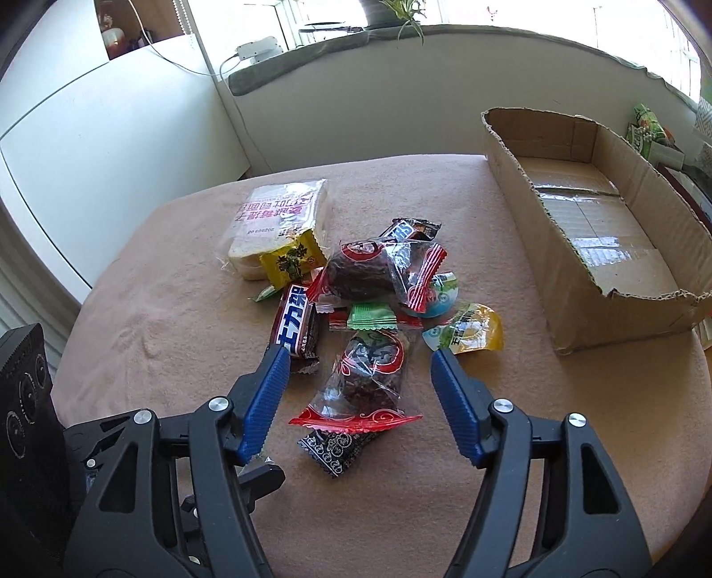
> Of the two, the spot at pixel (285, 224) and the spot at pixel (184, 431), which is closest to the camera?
the spot at pixel (184, 431)
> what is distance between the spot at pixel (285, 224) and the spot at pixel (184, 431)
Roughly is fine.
~17 centimetres
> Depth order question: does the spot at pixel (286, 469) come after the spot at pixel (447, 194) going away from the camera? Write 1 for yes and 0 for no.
0
